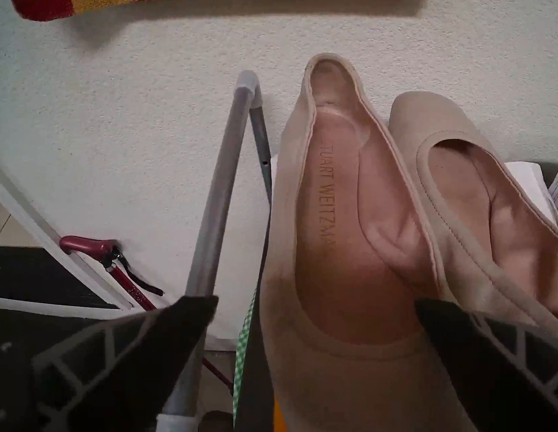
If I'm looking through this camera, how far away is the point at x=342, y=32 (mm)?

274 millimeters

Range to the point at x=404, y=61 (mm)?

288 millimeters

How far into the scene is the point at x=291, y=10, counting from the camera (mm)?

265 millimeters

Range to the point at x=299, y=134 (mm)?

193 millimeters

